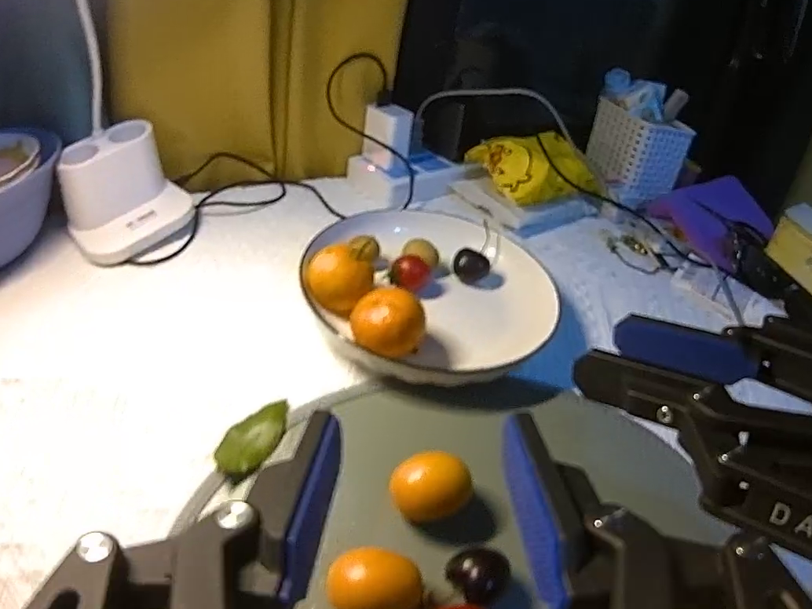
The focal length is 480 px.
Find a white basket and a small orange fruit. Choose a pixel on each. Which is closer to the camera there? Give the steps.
White basket: pixel (637, 155), depth ≈ 48.8 cm
Small orange fruit: pixel (388, 322), depth ≈ 26.3 cm
Compare the depths: 26.3 < 48.8
Closer to the camera: small orange fruit
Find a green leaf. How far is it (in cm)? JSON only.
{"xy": [248, 443], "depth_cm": 22.6}
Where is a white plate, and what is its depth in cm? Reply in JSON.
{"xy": [484, 329], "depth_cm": 32.4}
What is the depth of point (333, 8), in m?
0.354
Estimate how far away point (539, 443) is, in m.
0.103
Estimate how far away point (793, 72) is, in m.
0.705
